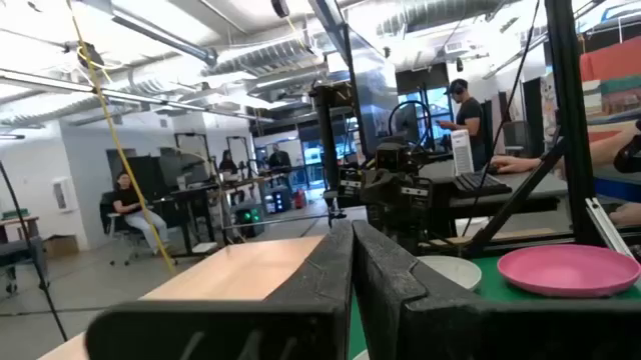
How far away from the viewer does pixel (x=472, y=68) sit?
Approx. 5206 millimeters.
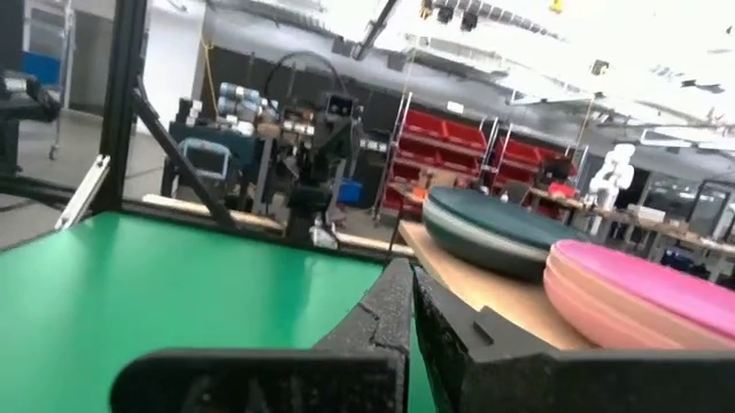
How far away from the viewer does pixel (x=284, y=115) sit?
Approx. 598 millimeters.
